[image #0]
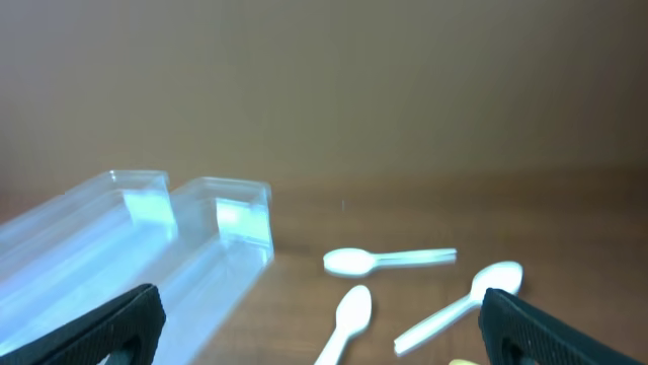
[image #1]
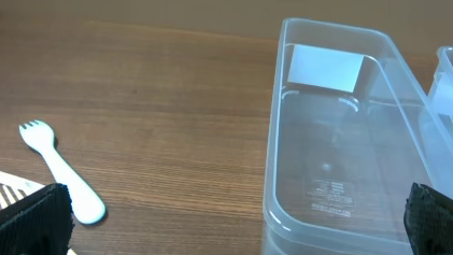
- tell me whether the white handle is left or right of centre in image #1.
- left
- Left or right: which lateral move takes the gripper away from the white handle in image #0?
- left
